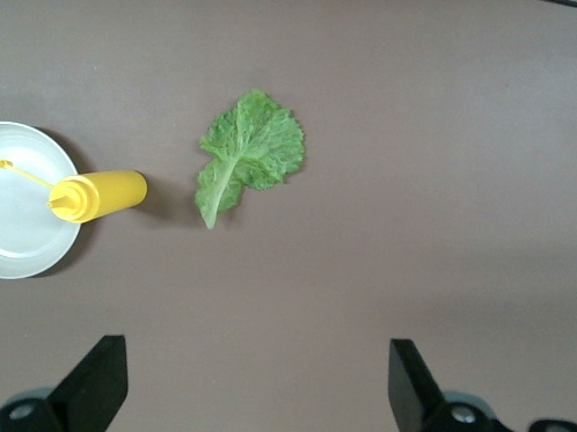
How far ahead, along the approach direction, is the leaf seen at (250,152) from the gripper fingers? No need to be exact. Answer: 39 centimeters
Where does the leaf seen at (250,152) sit, left or right, with respect to the gripper? Answer: left
Which way, up or down in the wrist camera picture, should the jaws move so they point straight at the leaf seen at (250,152)? Answer: up
